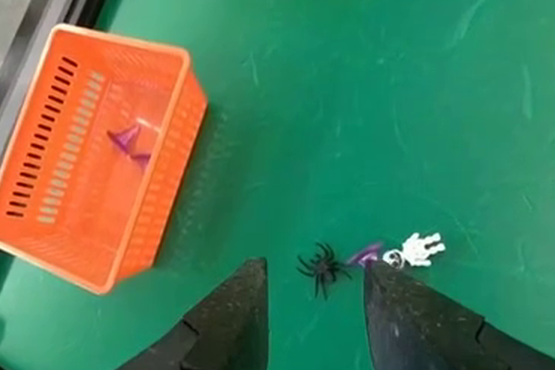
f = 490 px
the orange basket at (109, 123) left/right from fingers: left 13.3 centimeters
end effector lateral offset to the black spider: right 2.0 centimeters
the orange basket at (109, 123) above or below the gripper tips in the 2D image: above
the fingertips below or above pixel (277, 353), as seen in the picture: above
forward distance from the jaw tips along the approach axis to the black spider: 17.0 centimeters
